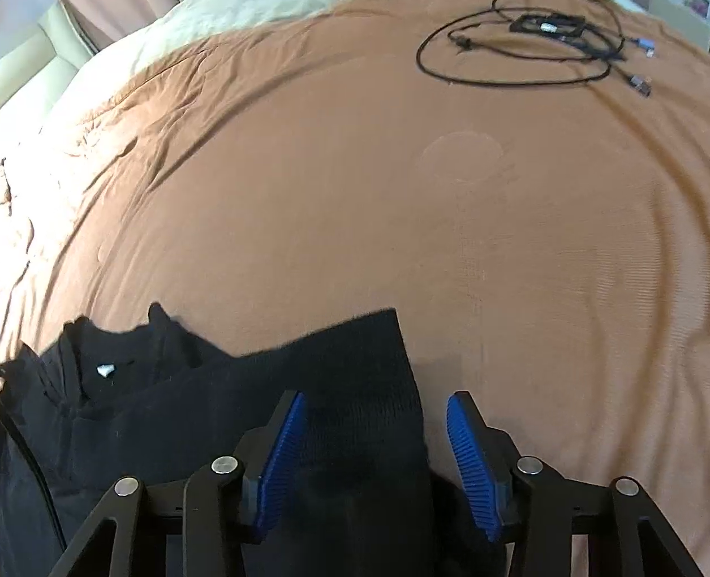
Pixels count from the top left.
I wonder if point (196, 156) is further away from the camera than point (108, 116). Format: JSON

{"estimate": false}

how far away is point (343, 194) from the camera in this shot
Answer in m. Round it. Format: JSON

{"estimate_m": 0.23}

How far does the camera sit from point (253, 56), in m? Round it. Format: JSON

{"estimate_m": 0.49}

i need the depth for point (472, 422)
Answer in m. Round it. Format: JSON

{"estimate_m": 0.09}

